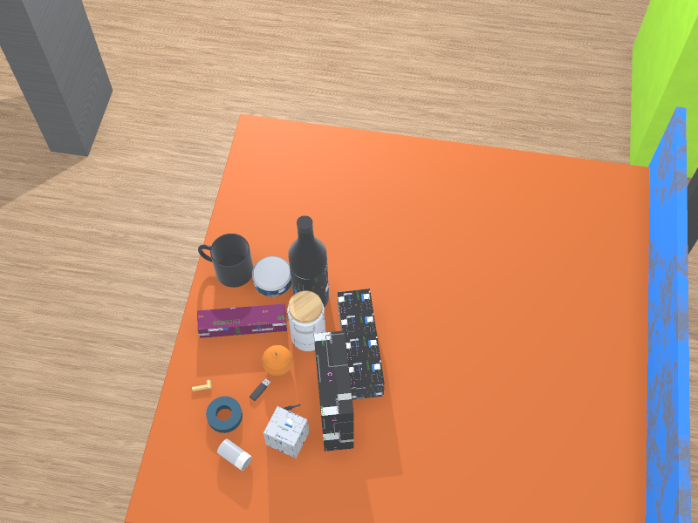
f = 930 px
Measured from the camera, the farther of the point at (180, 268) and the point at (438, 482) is the point at (180, 268).
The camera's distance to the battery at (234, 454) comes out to 1.79m.
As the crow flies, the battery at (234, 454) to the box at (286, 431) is 0.11m.
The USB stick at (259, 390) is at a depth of 1.88m.
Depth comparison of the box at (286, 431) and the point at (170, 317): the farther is the point at (170, 317).
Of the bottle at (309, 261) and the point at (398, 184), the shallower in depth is the bottle at (309, 261).
